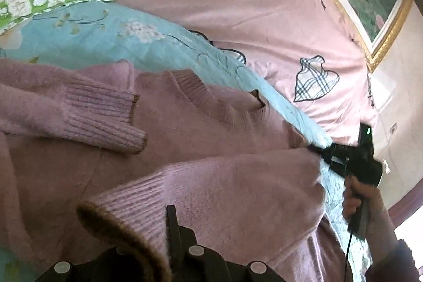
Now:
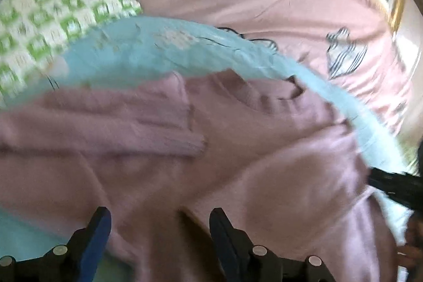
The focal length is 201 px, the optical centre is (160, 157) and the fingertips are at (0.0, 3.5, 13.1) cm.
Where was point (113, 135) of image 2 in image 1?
[38, 114]
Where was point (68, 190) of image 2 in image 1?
out of view
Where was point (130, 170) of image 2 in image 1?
[53, 159]
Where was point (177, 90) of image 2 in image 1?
[125, 79]
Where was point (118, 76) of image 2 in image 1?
[70, 56]
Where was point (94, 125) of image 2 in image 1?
[22, 101]
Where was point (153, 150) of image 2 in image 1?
[81, 138]
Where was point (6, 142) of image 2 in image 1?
out of view
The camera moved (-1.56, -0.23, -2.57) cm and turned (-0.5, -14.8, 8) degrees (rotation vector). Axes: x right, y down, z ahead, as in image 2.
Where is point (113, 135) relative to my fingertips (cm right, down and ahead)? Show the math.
In image 1: (38, 114)
Lens distortion: too large to triangulate
Depth ~ 17.2 cm
Right of the camera ~ -4.2 cm
Down from the camera ~ -1.9 cm
From the fingertips = (right, down, depth) - fingertips = (-4.2, -1.9, 17.2) - (0.0, 3.5, 13.1) = (-4.2, -5.4, 4.1) cm
Between the fingers? no
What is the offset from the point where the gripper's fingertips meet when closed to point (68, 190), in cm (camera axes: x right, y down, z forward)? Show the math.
In image 1: out of view, so can't triangulate
Depth ~ 13.6 cm
Right of the camera ~ -6.8 cm
Down from the camera ~ 2.4 cm
From the fingertips = (right, down, depth) - fingertips = (-6.8, 2.4, 13.6) - (0.0, 3.5, 13.1) = (-6.8, -1.1, 0.5) cm
Between the fingers? no
